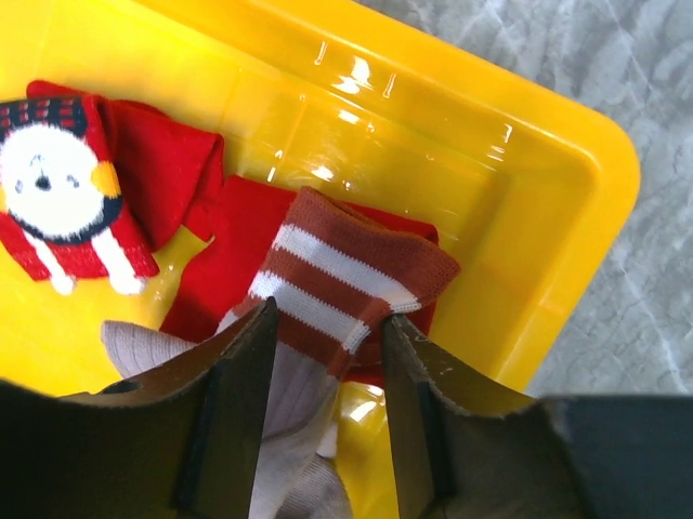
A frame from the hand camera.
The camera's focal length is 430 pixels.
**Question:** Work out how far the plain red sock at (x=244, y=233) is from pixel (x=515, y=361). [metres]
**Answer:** ~0.107 metres.

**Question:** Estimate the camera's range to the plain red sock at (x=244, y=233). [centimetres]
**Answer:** ~16.6 centimetres.

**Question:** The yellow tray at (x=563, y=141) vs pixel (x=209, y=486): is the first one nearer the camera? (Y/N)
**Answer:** N.

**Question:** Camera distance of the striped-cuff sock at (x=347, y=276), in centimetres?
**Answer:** ~14.6 centimetres.

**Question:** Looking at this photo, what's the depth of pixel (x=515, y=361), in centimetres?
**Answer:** ~12.3 centimetres.

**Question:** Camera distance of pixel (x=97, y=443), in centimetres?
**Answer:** ~4.9 centimetres.

